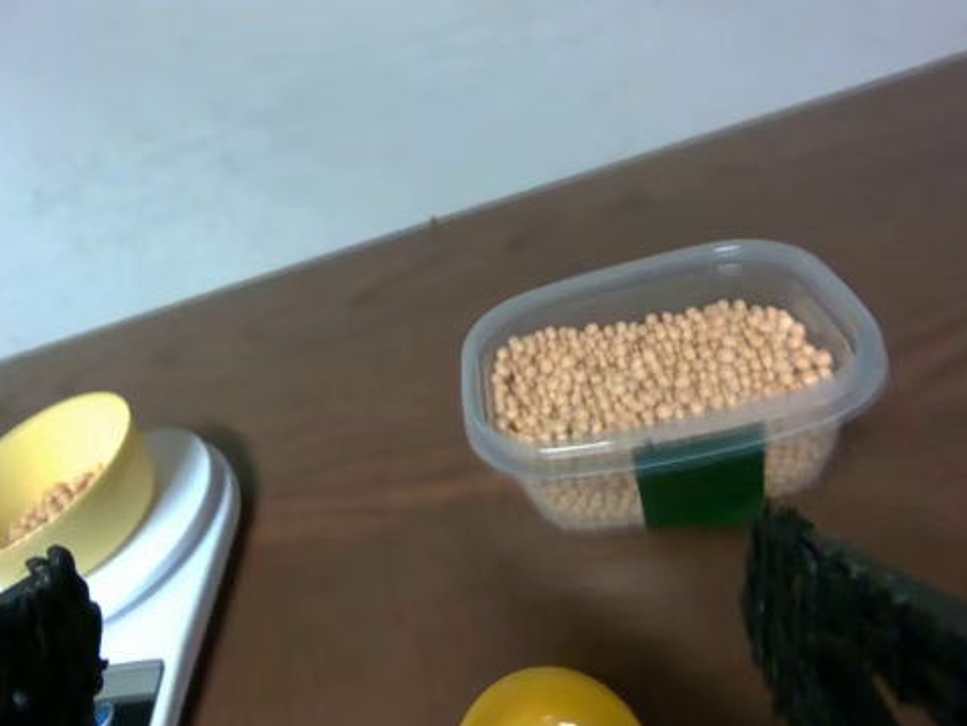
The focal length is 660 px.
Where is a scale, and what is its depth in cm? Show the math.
Pixel: (155, 581)
Edge pixels: (99, 567), (214, 600)
Span in pixels = √((214 - 99)² + (600 - 567)²) = 120 px
Actual span ≈ 6.4 cm
Distance from the camera = focal length × actual span / span in pixels = 660 × 6.4 / 120 = 35.2 cm
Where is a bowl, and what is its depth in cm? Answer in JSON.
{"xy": [80, 437], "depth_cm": 39.7}
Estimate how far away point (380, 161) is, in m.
0.588
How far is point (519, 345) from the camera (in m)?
0.324
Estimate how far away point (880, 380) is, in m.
0.226
